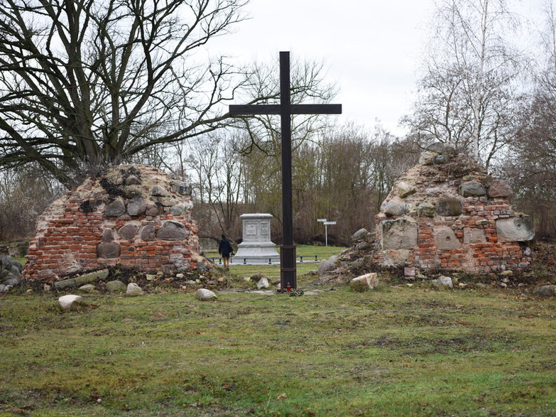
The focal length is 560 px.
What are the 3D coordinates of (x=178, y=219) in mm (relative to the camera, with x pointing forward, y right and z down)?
(12032, -2122, 243)

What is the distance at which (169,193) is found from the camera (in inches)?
482

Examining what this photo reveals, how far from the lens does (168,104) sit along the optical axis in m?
17.6

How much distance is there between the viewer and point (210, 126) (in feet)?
61.4

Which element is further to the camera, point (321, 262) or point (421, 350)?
point (321, 262)

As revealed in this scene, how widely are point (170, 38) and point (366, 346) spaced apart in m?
13.9

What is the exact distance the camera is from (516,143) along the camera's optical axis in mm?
24863

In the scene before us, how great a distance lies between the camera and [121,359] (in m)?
5.51

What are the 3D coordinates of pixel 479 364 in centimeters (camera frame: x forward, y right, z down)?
(513, 185, 143)

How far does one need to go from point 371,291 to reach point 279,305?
2.16m

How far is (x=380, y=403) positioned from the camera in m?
3.95

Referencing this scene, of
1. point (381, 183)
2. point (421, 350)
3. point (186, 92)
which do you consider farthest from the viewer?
point (381, 183)

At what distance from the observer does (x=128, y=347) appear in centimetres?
619

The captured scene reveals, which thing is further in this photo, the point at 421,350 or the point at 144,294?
the point at 144,294

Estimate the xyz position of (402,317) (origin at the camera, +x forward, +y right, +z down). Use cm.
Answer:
(777, 173, 152)

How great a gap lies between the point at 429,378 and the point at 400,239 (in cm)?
696

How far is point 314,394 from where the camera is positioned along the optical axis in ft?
14.0

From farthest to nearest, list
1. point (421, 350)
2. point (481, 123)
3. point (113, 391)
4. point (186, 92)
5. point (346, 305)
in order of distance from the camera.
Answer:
point (481, 123), point (186, 92), point (346, 305), point (421, 350), point (113, 391)

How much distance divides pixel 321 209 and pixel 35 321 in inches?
1106

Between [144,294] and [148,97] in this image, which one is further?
[148,97]

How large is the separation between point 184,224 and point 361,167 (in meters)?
25.2

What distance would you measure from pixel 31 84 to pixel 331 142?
22489mm

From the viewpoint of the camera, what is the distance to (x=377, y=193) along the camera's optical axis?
3572cm
